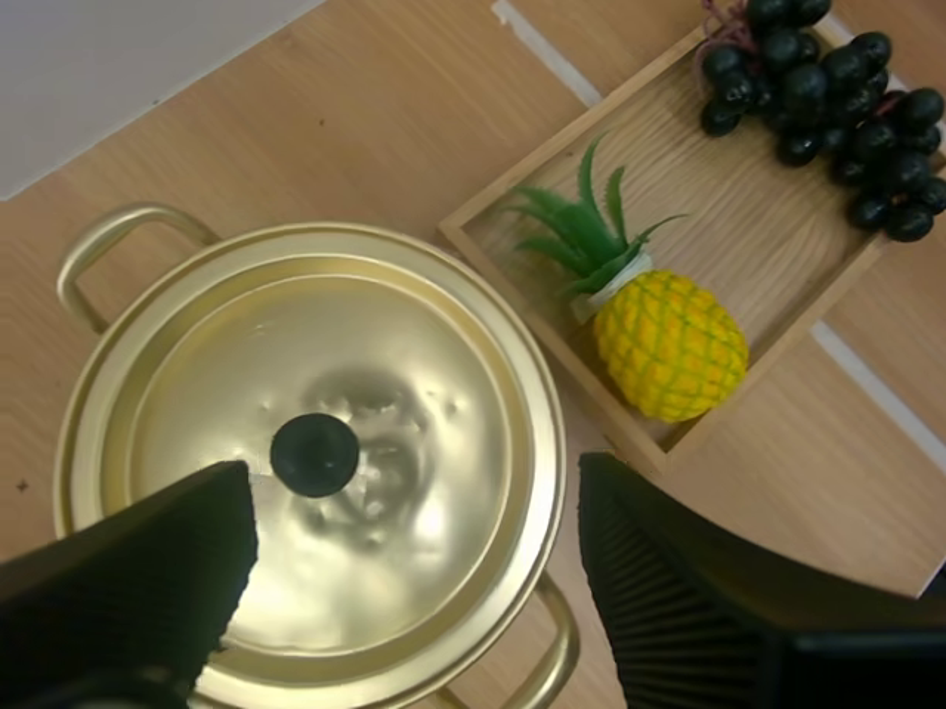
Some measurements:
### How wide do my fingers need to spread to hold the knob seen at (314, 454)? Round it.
I'd say 0.03 metres.

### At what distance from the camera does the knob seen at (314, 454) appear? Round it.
It's 0.17 metres away.

